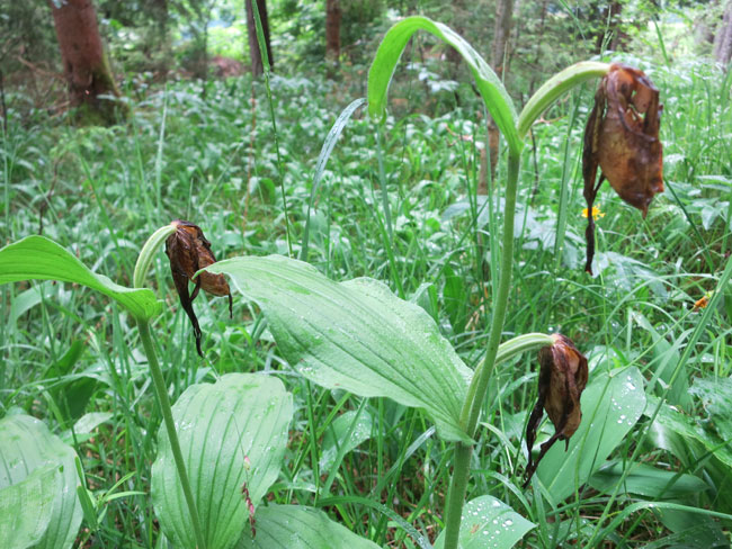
### Whats the length of the dried brown flower bud near x=623, y=144
I need it in cm.
6.8 cm.

### How much jaw opening does the green stem near x=500, y=306 require (cm)?
0.5 cm.

### Planning a pinch grasp on the pale green leaf sheath near x=356, y=336: how wide is it (cm)?
4.5 cm.

### How wide does the hand have to open to take the dried brown flower bud near x=623, y=144 (cm)?
2.5 cm.

### how far the pale green leaf sheath near x=356, y=336 from the dried brown flower bud near x=623, y=144
I need it in cm.
12.0 cm.

### Depth to the green stem near x=500, y=306, please. I need it in cm.
27.1 cm.

### Which is farther away in this picture, the dried brown flower bud near x=623, y=144 or the pale green leaf sheath near x=356, y=336?
The pale green leaf sheath.

